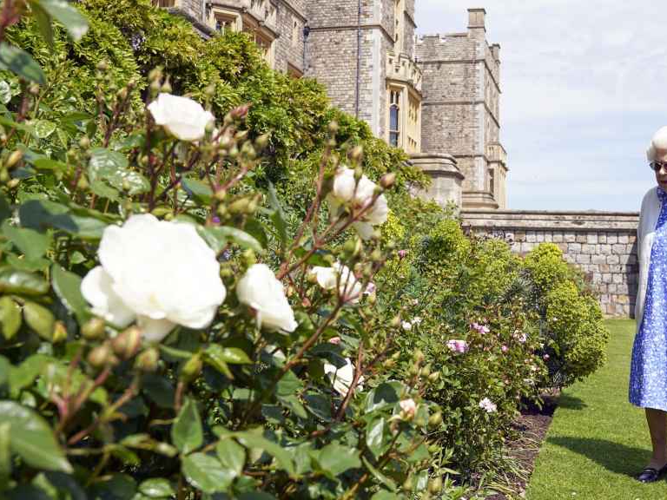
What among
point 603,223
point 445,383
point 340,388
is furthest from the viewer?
point 603,223

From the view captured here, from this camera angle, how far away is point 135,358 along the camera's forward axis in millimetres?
892

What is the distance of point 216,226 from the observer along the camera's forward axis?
111cm

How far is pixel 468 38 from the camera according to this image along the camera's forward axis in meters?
30.3

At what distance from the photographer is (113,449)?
2.64 ft

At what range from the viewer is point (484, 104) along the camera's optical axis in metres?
30.8

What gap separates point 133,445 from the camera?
83cm

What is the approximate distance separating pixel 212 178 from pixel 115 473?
62 centimetres

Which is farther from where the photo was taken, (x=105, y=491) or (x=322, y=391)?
(x=322, y=391)

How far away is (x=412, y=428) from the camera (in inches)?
52.1

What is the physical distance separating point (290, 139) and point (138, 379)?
7.25m

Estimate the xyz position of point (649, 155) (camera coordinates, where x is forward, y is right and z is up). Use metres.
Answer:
(4.21, 1.83, 0.55)

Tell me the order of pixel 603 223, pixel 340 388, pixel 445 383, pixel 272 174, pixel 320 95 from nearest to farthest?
pixel 340 388 < pixel 445 383 < pixel 272 174 < pixel 320 95 < pixel 603 223

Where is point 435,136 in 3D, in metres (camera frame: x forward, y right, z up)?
(30.77, 4.34, 4.82)

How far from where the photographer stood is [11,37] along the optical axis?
392 cm

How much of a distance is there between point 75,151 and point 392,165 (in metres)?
11.0

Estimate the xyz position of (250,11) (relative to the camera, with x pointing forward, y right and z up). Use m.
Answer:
(15.36, -1.76, 5.07)

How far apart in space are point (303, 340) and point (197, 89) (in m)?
6.00

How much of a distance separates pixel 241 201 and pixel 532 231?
1773 cm

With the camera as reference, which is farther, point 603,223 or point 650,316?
point 603,223

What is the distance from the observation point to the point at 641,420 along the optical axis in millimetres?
6338

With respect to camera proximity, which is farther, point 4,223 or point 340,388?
point 340,388

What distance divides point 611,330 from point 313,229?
552 inches
